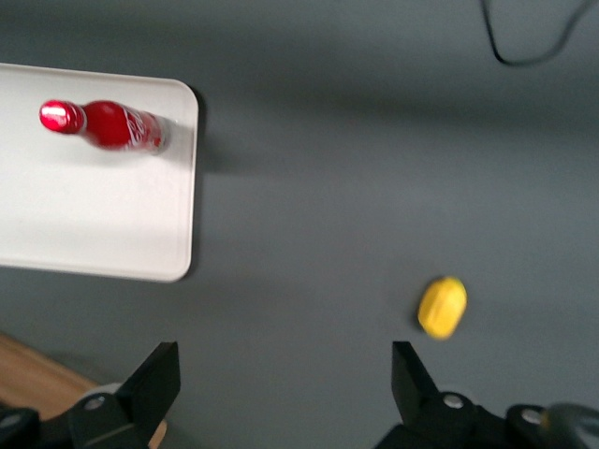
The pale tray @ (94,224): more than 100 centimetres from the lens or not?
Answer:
Nope
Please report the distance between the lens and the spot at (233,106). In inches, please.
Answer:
Around 18.6 inches
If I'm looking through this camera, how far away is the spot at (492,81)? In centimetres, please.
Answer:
Around 47.2 centimetres
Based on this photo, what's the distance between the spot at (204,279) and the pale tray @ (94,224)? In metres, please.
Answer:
Around 0.168 metres
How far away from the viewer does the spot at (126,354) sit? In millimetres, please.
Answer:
Around 520 millimetres
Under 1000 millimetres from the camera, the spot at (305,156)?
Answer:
Yep
